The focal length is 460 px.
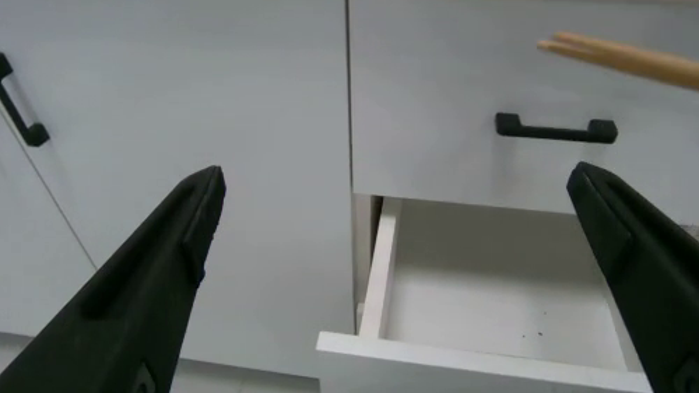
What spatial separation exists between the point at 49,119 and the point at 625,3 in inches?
22.06

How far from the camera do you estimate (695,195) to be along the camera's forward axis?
0.434 m

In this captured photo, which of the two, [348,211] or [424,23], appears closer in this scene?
[424,23]

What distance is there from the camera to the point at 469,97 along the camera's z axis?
40.8cm

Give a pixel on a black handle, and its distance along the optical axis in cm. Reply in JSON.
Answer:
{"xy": [554, 129], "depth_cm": 39.3}

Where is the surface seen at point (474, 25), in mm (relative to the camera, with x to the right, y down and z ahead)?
(100, -136, 366)

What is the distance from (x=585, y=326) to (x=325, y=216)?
0.359 m

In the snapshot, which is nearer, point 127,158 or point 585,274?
point 127,158

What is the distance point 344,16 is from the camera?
379mm

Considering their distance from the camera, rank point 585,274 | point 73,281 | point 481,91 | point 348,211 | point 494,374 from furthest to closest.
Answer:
point 73,281 → point 585,274 → point 348,211 → point 481,91 → point 494,374

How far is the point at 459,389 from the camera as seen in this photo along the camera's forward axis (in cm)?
37.0

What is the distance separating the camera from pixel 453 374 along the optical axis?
14.06 inches

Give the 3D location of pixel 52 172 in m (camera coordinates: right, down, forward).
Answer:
(-0.356, -0.028, 0.562)

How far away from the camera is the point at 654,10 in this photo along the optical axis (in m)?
0.335

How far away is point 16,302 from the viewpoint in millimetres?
783

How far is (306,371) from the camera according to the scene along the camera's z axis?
0.754 metres

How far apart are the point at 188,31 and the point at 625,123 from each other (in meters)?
0.397

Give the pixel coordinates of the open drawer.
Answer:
[473,350]

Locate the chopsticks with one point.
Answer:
[684,70]

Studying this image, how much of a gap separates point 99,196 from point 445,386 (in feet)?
1.519
